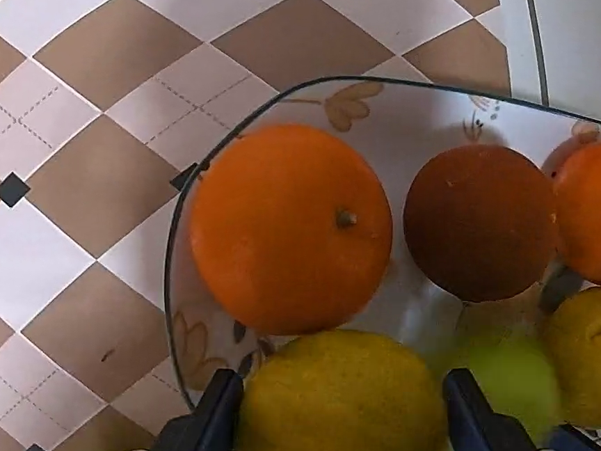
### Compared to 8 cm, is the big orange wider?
no

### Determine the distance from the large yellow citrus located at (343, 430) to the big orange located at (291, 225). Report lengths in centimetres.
~5.1 cm

